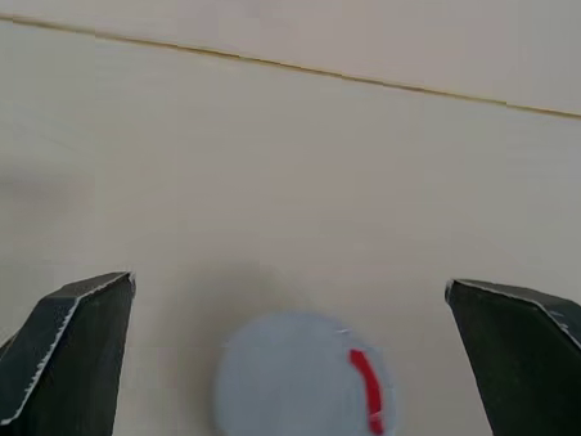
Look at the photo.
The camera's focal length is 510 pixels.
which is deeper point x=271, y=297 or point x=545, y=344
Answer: Point x=271, y=297
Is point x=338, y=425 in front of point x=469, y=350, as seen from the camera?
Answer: Nope
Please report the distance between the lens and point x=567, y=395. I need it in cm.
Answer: ~7.0 cm
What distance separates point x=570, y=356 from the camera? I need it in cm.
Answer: ~6.9 cm
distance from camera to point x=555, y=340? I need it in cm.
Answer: ~7.2 cm
